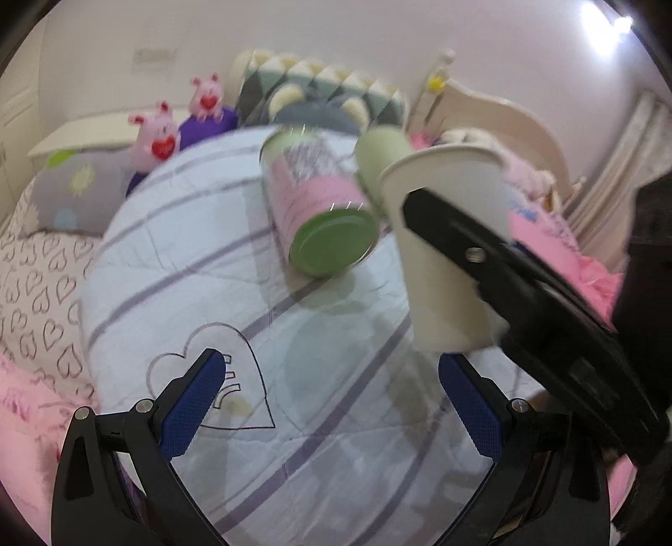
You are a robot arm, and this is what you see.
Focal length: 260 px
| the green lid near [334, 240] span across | 6.0 cm |
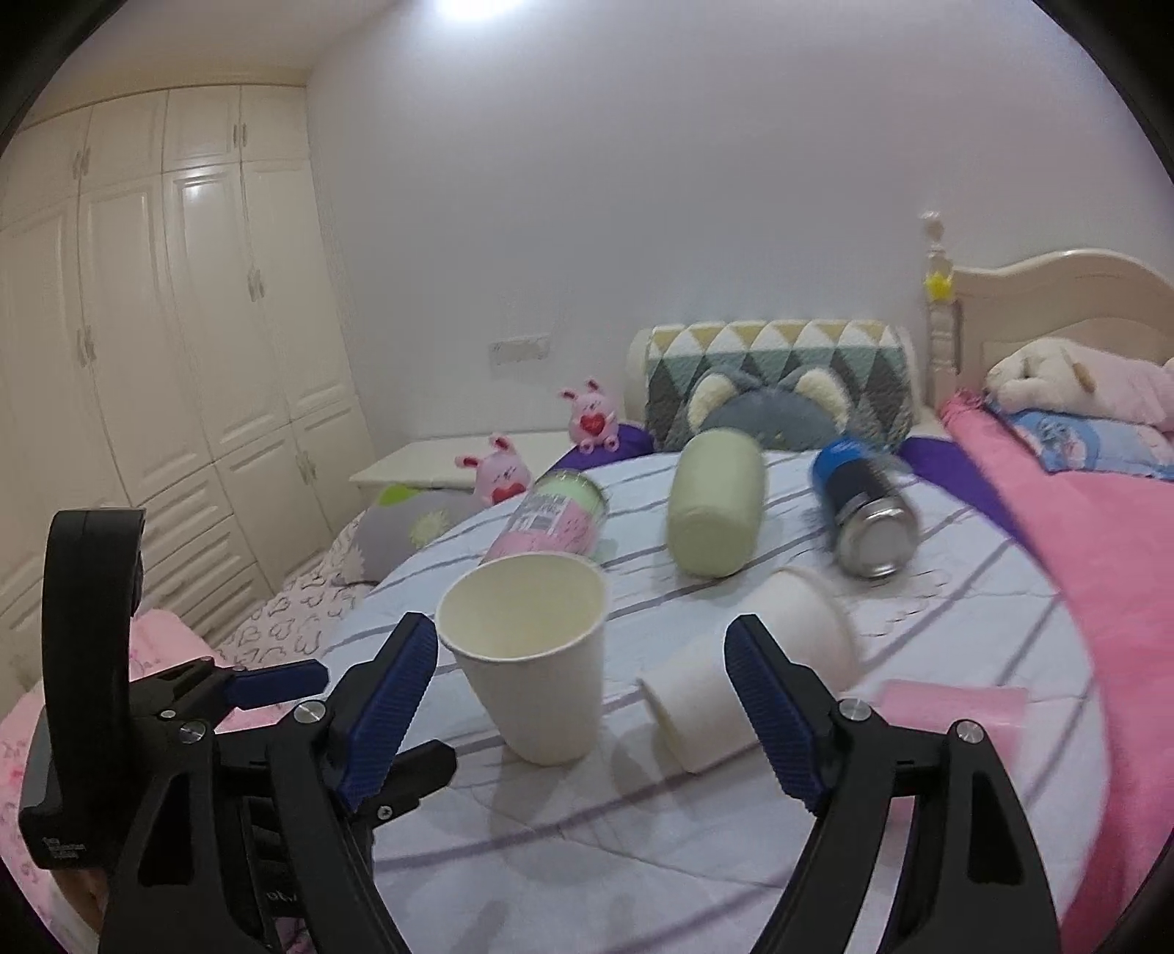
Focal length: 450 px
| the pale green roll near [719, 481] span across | 6.7 cm |
